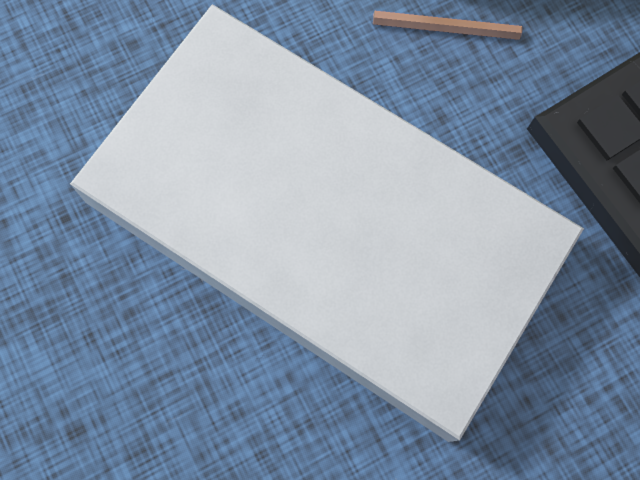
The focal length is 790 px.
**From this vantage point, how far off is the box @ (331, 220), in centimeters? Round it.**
24cm from the camera.

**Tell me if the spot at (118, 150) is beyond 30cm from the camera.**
no

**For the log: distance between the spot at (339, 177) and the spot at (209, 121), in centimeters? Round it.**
roughly 5cm

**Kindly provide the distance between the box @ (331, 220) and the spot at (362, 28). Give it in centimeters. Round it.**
That's roughly 8cm.

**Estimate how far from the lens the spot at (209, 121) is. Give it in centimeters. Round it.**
It's about 25cm away.

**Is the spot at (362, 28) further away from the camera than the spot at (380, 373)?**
yes

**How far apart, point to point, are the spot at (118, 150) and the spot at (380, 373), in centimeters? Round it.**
It comes to 11cm.

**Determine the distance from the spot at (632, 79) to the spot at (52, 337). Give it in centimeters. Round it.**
It comes to 21cm.

